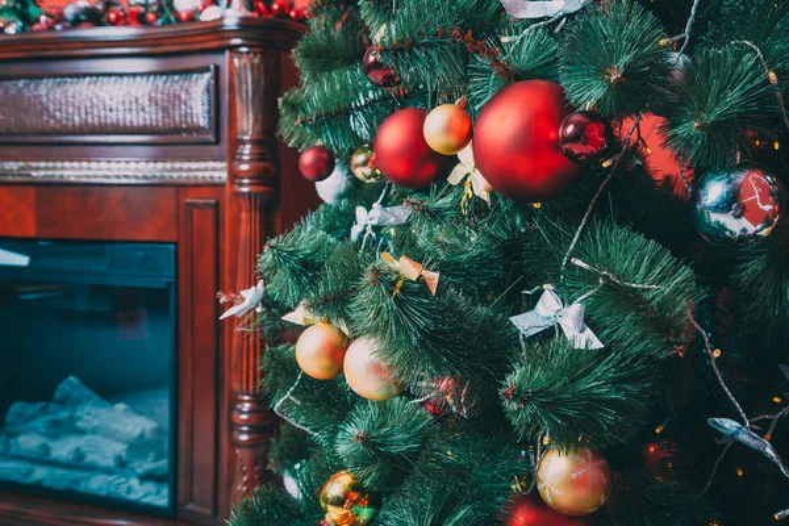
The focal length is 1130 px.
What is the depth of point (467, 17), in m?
1.049
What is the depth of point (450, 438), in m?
1.042
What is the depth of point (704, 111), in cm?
90.5
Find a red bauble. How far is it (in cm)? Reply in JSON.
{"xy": [525, 142], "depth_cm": 93.8}
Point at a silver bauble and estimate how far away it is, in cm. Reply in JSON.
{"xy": [738, 205], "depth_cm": 91.5}
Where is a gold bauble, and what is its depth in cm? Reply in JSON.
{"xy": [573, 480], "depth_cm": 95.8}
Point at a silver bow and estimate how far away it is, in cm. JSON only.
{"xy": [559, 317], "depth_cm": 96.0}
